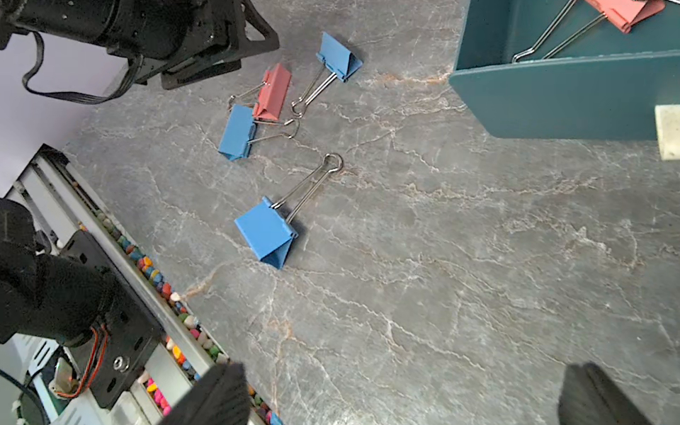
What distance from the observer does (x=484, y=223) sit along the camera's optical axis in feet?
1.05

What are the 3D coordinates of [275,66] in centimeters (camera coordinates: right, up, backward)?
(-6.6, 14.5, -49.5)

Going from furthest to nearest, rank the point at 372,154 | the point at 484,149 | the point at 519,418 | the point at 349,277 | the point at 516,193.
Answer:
the point at 372,154
the point at 349,277
the point at 484,149
the point at 516,193
the point at 519,418

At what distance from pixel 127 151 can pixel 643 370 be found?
541mm

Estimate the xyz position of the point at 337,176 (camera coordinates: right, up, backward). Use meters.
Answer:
(0.000, 0.031, -0.401)

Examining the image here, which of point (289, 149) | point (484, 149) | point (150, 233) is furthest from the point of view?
point (150, 233)

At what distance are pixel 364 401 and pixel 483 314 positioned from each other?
9.3 cm

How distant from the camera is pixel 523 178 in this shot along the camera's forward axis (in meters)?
0.31

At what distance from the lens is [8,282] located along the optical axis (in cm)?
40.5

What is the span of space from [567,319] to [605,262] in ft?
0.12

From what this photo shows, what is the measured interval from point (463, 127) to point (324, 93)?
15.0cm

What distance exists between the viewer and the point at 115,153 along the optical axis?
1.944 feet

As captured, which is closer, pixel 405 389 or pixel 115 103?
pixel 405 389

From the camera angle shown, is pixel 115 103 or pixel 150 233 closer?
pixel 150 233

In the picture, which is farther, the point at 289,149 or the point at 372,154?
the point at 289,149

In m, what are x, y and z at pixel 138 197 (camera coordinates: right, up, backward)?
(-0.208, 0.020, -0.536)

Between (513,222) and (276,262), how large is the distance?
18.9 centimetres

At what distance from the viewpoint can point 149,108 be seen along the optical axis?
1.938 ft

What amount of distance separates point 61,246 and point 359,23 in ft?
1.32

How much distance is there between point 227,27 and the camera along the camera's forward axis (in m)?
0.37

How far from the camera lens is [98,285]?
482mm

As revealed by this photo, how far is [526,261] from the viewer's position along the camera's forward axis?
29.7 centimetres

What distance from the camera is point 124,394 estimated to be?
0.45m
